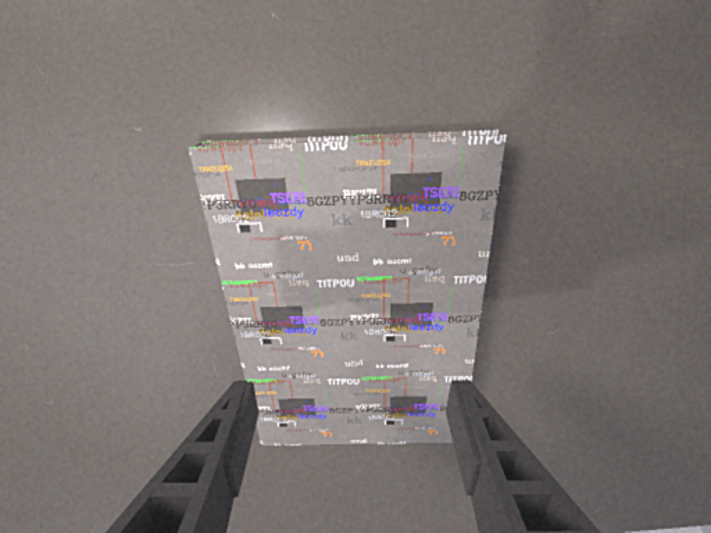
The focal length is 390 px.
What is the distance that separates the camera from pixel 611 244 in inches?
7.07

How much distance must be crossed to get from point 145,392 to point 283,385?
0.087 m

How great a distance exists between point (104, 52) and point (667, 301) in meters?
0.269

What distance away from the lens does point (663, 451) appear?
0.822ft

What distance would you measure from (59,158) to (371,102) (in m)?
0.131

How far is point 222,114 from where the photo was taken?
154 mm

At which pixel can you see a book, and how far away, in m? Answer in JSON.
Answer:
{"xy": [353, 275], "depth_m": 0.177}

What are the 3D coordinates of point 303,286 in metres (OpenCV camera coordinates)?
(-0.024, 0.009, 0.180)

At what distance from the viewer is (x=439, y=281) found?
178 mm

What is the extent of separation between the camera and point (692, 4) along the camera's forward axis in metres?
0.135

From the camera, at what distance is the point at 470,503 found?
0.281 m

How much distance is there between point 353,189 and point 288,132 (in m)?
0.035

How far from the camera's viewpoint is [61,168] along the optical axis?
0.542 feet

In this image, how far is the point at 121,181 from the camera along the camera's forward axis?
16.8 centimetres

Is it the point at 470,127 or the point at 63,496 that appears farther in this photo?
the point at 63,496

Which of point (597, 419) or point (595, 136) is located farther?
point (597, 419)

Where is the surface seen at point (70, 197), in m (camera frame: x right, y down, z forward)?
(-0.125, -0.030, 0.172)

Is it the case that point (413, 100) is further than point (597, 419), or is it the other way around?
point (597, 419)
